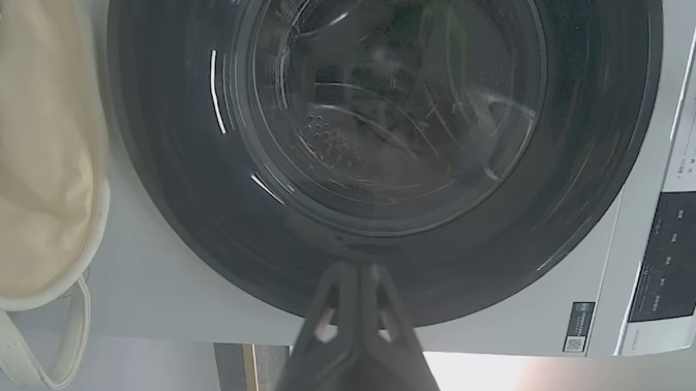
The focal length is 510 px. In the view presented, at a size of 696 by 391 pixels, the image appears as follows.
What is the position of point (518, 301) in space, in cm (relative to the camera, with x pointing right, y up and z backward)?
(18.2, -11.4, -53.5)

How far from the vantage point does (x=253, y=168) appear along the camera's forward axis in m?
0.517

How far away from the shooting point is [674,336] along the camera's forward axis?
1.787 feet

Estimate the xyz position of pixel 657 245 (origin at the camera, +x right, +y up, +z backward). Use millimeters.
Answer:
(317, -52, -508)

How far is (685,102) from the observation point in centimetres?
45.5

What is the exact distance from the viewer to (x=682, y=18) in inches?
16.90

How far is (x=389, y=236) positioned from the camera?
518mm

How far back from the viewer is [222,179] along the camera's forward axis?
0.509 m

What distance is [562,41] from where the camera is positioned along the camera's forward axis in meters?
0.445

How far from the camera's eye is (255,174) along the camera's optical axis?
518mm

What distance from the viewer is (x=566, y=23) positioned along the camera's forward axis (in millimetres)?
437
